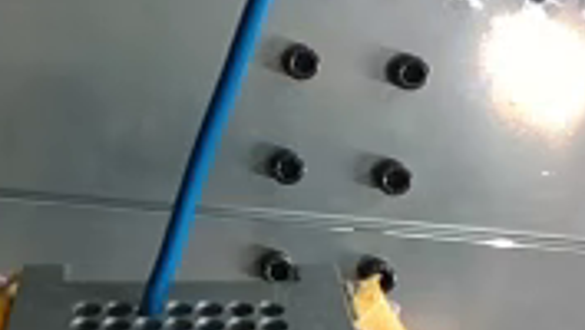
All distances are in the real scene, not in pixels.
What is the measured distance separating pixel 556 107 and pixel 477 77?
24mm

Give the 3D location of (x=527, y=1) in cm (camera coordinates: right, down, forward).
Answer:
(6.4, -4.5, 28.7)

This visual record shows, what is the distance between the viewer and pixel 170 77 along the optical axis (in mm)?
278

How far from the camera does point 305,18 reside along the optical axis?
0.919 ft

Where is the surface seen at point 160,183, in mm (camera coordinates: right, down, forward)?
(-38, 5, 284)

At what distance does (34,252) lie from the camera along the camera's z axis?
0.929ft

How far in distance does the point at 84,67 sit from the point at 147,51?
0.72 inches

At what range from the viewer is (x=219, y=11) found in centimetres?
27.7

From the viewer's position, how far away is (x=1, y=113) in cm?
27.5

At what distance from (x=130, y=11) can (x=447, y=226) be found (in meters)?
0.110

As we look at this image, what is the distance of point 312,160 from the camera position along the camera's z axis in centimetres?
28.8

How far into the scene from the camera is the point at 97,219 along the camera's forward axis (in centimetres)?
28.4

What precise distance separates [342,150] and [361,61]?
2.6cm

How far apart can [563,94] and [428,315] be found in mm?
74

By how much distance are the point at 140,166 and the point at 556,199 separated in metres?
0.120

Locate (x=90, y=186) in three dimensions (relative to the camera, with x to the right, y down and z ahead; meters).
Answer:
(-0.058, 0.006, 0.282)

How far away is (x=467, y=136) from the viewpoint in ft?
0.959

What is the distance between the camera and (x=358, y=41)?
0.283 meters
